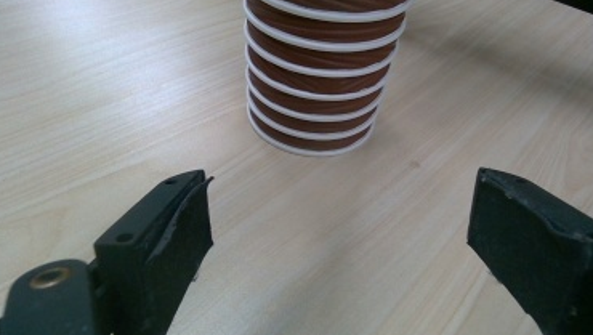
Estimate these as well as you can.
Input: For this image, determine the depth of the point at (560, 194). Report lengths in centimetres.
Output: 21.0 centimetres
Input: For this image, determine the depth of the point at (58, 29). Report lengths in centimetres.
Output: 29.1 centimetres
Input: For this image, determine the depth of the point at (114, 63). Report lengths in centimetres.
Output: 26.5 centimetres
Input: For this image, determine the depth of the point at (119, 302). Report lengths in centimetres.
Output: 6.7 centimetres
Input: For this image, determine the depth of the point at (236, 164). Report lengths in centimetres.
Output: 20.8 centimetres
Input: For this image, determine the depth of the point at (20, 141). Report lengths in centimetres.
Output: 20.6 centimetres
Input: What's the depth to the point at (16, 332) in centimetres?
Output: 5.2 centimetres
Input: How far is the point at (119, 302) from the point at (236, 164) in centimetres?
Output: 14.3 centimetres
